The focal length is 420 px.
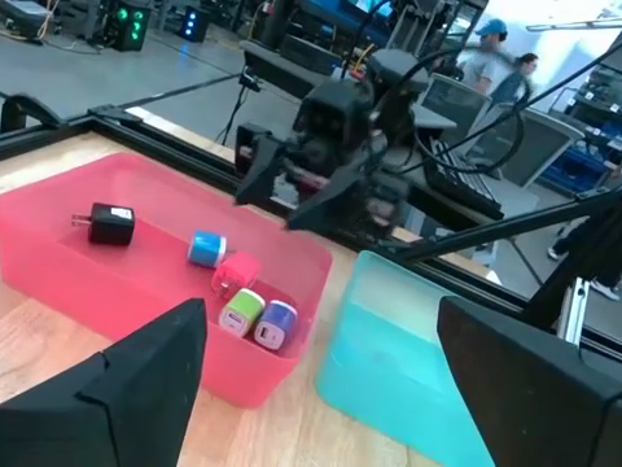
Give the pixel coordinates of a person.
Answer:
(487,69)

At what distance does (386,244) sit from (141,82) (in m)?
3.68

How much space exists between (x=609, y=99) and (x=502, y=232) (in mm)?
5422

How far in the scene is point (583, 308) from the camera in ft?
1.96

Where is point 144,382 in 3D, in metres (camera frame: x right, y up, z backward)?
(-0.028, -0.025, -0.068)

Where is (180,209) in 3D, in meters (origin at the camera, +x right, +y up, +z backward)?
(-0.143, 0.026, -0.451)

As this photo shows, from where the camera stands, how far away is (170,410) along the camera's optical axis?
0.08m

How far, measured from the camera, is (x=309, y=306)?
387mm

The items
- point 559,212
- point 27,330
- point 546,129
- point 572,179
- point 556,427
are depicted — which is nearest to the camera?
point 556,427

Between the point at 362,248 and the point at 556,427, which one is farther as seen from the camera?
the point at 362,248

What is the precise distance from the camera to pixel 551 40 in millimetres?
4889

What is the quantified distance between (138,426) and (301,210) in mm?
283

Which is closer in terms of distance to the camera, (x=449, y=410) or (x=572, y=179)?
(x=449, y=410)

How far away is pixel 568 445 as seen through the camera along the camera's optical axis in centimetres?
6.8

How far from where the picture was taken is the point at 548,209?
0.59 metres

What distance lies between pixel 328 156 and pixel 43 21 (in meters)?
4.19

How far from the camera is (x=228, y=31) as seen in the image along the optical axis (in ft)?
17.61

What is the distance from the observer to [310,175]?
0.41 m
